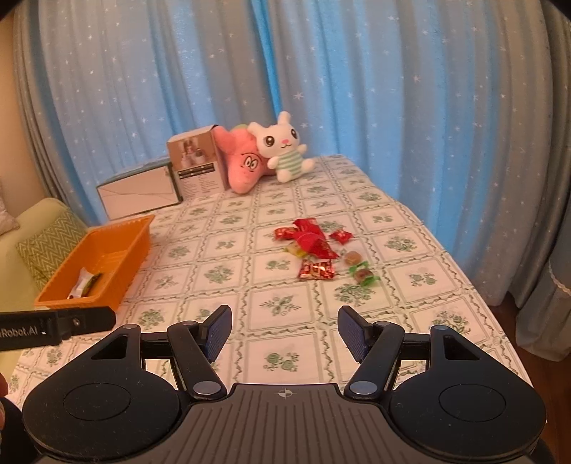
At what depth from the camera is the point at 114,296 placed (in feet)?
1.229

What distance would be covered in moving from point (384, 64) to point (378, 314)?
31.96 inches

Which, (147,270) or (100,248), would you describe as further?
(100,248)

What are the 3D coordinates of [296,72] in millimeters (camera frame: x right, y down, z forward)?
(37, -550, 715)

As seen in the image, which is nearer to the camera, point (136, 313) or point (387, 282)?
point (387, 282)

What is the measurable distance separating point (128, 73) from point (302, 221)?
992mm

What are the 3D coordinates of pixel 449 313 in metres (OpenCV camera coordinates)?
(0.206, 0.083, 0.281)

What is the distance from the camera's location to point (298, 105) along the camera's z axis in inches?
30.68

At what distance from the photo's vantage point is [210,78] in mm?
804

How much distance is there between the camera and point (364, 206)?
0.530 meters

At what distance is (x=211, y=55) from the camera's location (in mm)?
754

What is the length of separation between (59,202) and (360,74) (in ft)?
5.496

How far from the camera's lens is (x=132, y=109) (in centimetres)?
88.1

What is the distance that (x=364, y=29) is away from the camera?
0.627m

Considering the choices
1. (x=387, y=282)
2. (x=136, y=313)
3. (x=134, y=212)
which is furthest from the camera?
(x=134, y=212)

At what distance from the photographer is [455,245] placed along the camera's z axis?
3.484ft

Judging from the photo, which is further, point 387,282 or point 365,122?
point 365,122

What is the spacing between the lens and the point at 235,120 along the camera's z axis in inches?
34.73

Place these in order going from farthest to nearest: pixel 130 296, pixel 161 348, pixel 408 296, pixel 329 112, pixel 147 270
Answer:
1. pixel 329 112
2. pixel 147 270
3. pixel 130 296
4. pixel 408 296
5. pixel 161 348

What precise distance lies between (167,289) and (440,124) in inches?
36.36

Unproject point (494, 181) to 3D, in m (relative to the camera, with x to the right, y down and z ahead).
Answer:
(0.851, -0.266, 0.813)

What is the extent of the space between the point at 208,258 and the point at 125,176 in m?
0.447

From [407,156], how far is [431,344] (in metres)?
0.947
